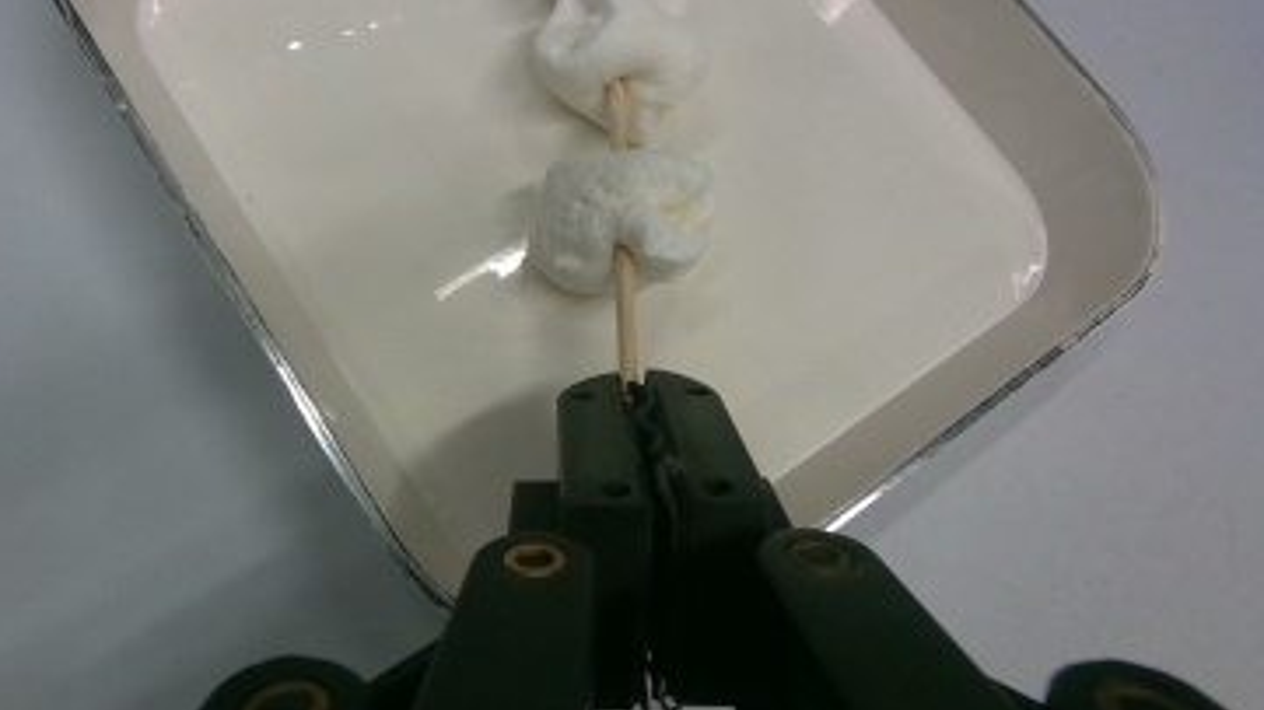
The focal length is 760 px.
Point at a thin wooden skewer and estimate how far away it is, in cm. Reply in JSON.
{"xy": [617, 92], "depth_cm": 11.8}
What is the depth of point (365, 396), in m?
0.12
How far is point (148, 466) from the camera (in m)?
0.11
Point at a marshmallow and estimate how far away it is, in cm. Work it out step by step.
Pixel: (628, 197)
Edges: (537, 222), (705, 222)
Size in the image = 705 - 537 = 168 px
Physical size ~ 2.2 cm
Distance from the camera = focal length * physical size / size in the image = 760 * 2.2 / 168 = 10.0 cm
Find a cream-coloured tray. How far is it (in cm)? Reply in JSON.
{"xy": [933, 243], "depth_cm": 14.4}
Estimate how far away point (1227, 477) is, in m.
0.14
